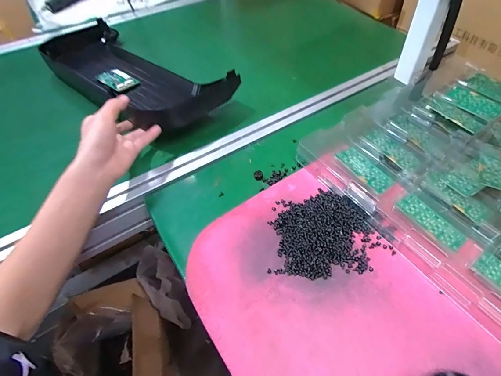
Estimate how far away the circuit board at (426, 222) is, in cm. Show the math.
Opposite edges: (401, 198), (460, 247)
Physical span ~ 10.5 cm
Span in the image = sqrt((460 - 401)**2 + (247 - 198)**2) = 77 px
Focal length ~ 290 px
Distance = focal length * physical span / span in the image = 290 * 10.5 / 77 = 39.5 cm
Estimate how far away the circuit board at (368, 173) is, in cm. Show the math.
Opposite edges: (342, 150), (387, 189)
Physical span ~ 9.1 cm
Span in the image = sqrt((387 - 342)**2 + (189 - 150)**2) = 60 px
Distance = focal length * physical span / span in the image = 290 * 9.1 / 60 = 44.0 cm
